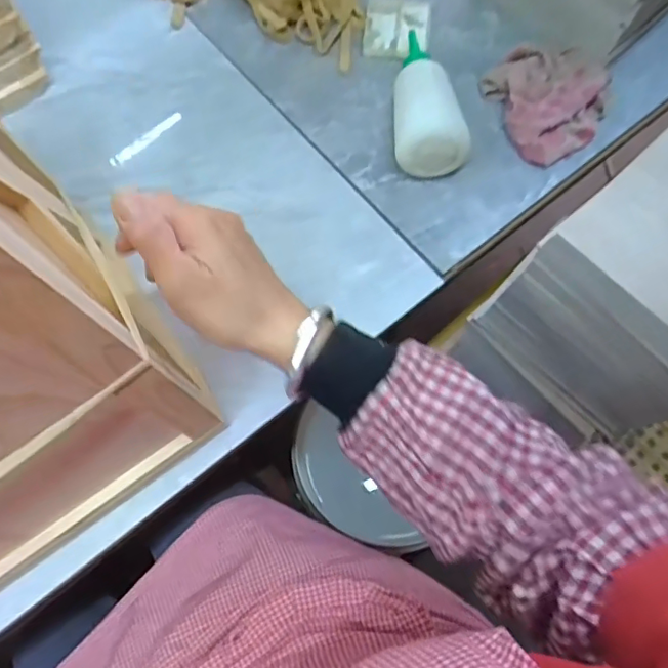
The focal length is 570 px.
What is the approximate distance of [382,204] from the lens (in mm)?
519

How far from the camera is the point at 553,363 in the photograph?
611mm

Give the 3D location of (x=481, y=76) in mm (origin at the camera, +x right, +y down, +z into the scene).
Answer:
(145, -255, 563)

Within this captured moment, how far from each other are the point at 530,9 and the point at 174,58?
358 millimetres

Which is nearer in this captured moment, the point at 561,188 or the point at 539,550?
the point at 539,550

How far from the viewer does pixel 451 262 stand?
49.5cm

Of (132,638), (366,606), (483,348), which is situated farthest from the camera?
(483,348)

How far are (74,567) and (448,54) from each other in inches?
22.93

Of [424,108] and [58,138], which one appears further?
[58,138]

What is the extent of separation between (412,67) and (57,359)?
1.355 ft

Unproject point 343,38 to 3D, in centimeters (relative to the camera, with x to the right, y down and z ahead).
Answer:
(1.0, -30.3, 58.4)

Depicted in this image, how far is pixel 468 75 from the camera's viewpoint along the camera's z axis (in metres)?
0.573

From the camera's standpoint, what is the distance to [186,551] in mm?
564

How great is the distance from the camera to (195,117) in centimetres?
56.1

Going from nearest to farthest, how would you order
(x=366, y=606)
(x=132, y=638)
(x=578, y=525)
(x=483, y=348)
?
(x=578, y=525) → (x=366, y=606) → (x=132, y=638) → (x=483, y=348)

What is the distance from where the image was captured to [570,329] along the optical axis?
1.775 ft

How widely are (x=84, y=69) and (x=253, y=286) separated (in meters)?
0.398

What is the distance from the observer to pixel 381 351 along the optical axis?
33.6cm

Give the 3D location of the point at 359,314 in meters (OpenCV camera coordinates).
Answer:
(0.021, -0.017, 0.480)

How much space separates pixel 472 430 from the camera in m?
0.322

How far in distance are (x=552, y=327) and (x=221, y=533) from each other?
384 millimetres

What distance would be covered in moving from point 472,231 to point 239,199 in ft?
0.693

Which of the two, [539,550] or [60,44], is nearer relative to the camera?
[539,550]
